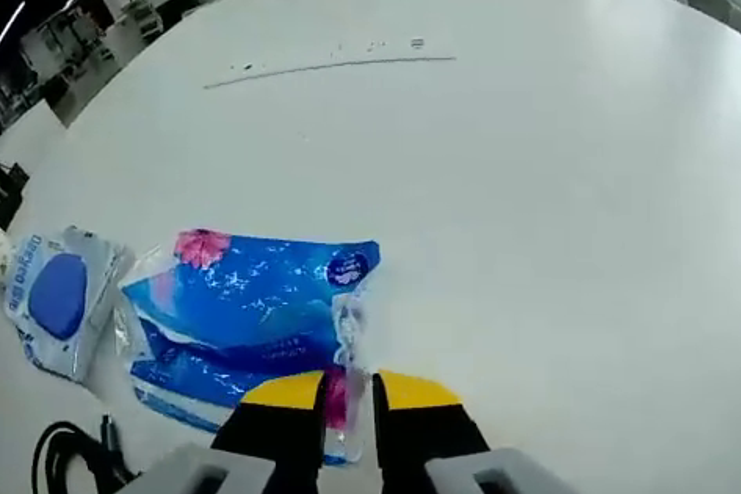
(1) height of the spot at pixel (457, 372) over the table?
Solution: 0.0 cm
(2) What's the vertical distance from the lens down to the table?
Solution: 14.9 cm
